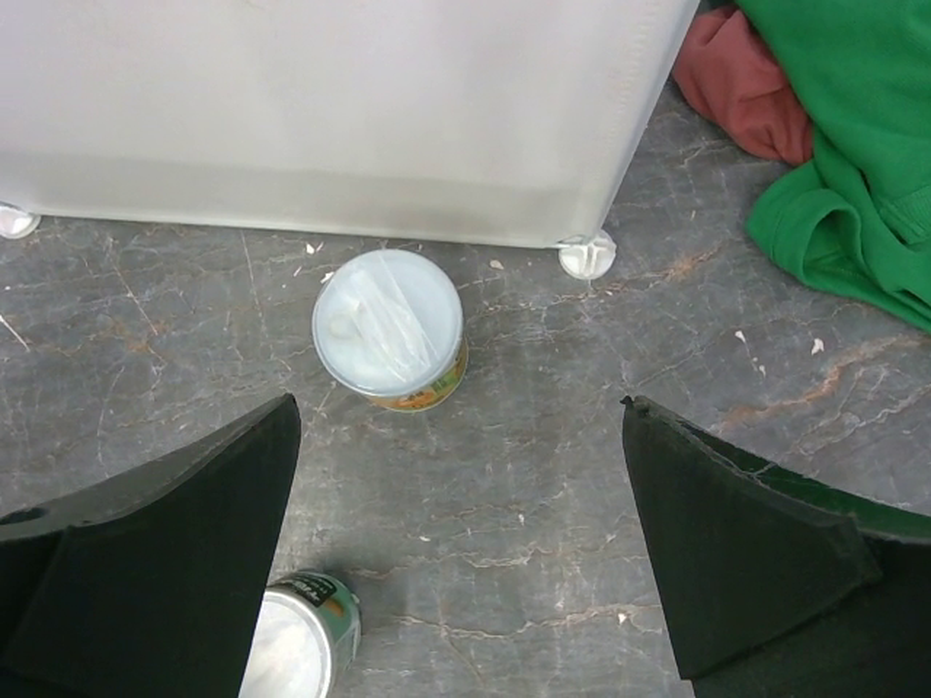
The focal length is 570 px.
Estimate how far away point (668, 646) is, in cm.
32.0
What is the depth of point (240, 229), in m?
0.39
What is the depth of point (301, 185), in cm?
31.3
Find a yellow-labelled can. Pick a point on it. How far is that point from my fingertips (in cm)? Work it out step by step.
Where the fingertips would meet: pixel (458, 415), depth ≈ 14.9 cm
Yellow-labelled can: pixel (389, 327), depth ≈ 27.8 cm
Forward = object depth - fingertip depth = 27.8 - 14.9 = 12.9 cm
Right of the fingertips ≈ -3.5 cm
Down from the fingertips ≈ -2.8 cm
Total distance = sqrt(forward^2 + right^2 + down^2) = sqrt(12.9^2 + (-3.5)^2 + (-2.8)^2) = 13.7 cm
